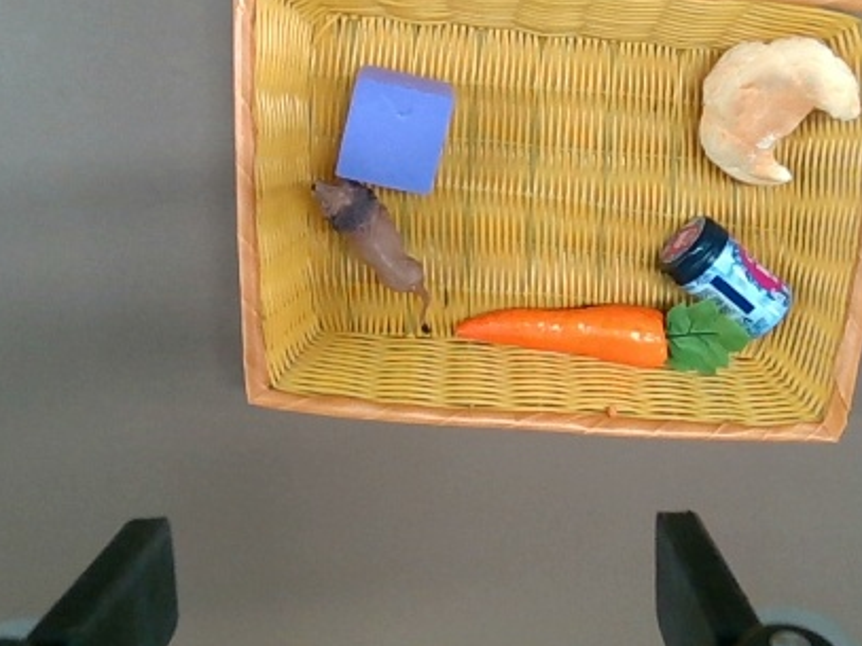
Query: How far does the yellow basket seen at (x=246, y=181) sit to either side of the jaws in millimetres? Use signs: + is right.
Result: -121
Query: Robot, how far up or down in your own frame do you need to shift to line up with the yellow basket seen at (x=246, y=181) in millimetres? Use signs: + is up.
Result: +50
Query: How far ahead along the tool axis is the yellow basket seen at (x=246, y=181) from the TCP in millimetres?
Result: 334
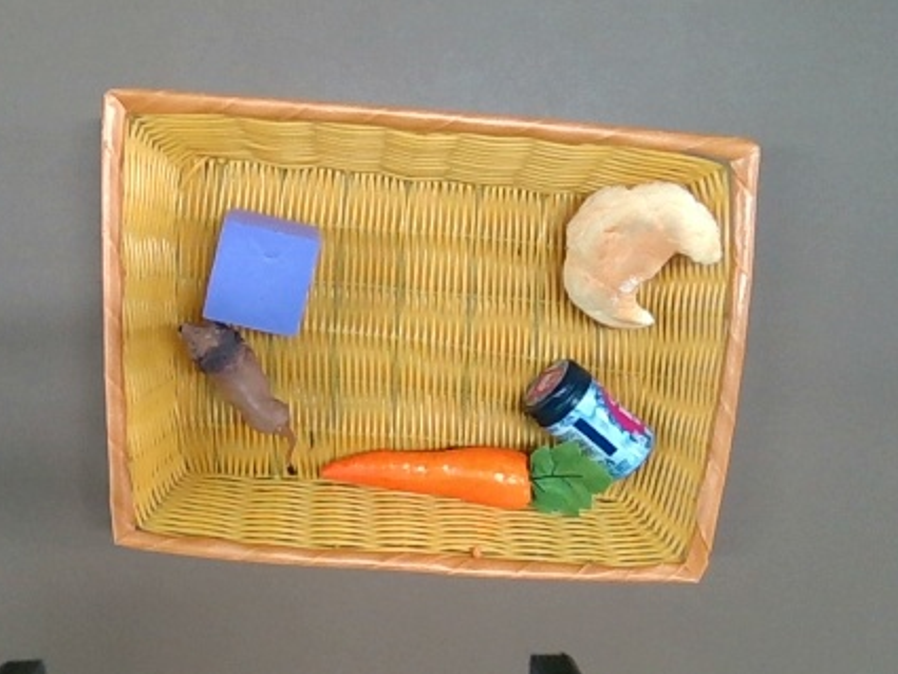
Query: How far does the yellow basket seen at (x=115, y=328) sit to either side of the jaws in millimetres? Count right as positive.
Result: -126
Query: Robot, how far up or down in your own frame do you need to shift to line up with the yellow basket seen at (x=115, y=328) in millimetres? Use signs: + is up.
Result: +47
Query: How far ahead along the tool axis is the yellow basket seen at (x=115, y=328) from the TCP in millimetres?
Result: 337
